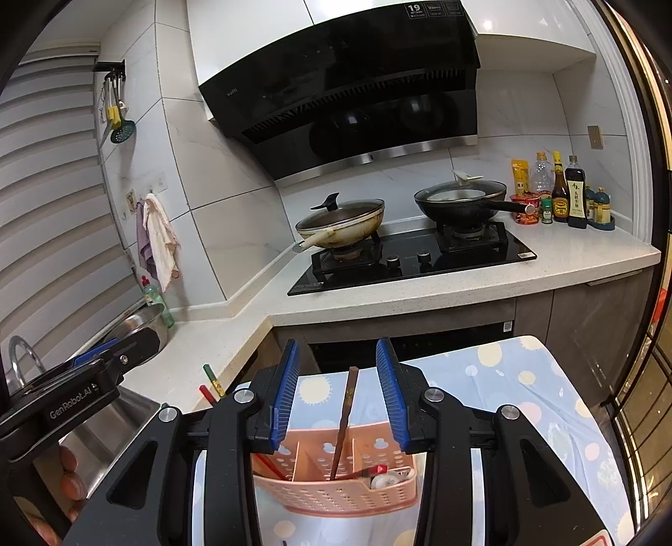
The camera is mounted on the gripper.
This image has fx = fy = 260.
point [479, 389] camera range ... 0.37 metres
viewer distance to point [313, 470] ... 0.26 metres
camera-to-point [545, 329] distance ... 0.55 metres
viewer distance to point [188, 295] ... 0.80 metres
